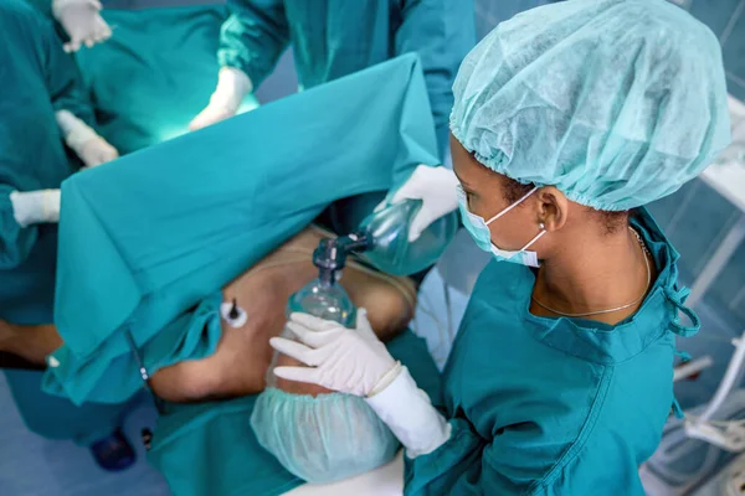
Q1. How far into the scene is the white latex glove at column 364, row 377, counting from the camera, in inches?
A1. Maybe 37.7 in.

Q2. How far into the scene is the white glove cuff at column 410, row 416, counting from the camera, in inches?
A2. Maybe 37.0 in.

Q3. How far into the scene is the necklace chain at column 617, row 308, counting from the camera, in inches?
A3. Maybe 33.7 in.

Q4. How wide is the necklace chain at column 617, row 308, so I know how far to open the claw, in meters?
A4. Around 0.118 m, I'd say.

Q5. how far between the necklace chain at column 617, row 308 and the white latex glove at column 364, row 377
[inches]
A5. Roughly 12.5 in.

